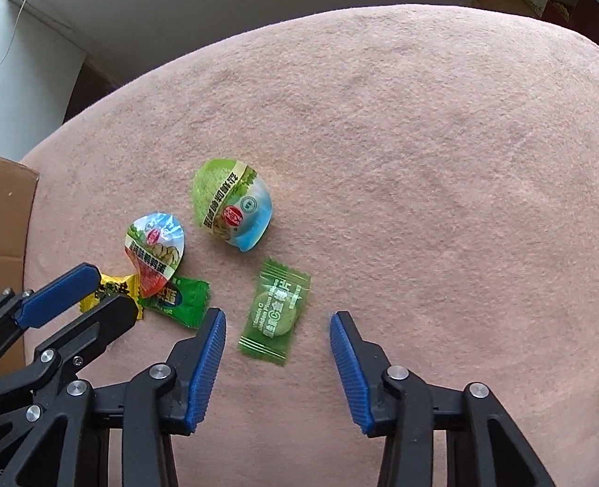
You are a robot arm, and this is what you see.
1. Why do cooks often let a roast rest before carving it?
Resting helps the meat hold on to its juices when it is cut.
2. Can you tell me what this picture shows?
A gripper is reaching over a soft pinkish-beige surface with several small, colourful packaged items on it.
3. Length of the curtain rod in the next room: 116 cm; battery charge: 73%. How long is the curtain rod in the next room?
The curtain rod in the next room is 116 cm long.
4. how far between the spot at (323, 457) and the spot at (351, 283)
Just about 9.0 centimeters.
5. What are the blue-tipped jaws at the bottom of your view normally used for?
Gripping and picking up objects
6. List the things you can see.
Small green packets, a yellow packet, two colourful lidded cups, black-and-blue gripper jaws, a brown cardboard edge, a pinkish-beige fabric surface
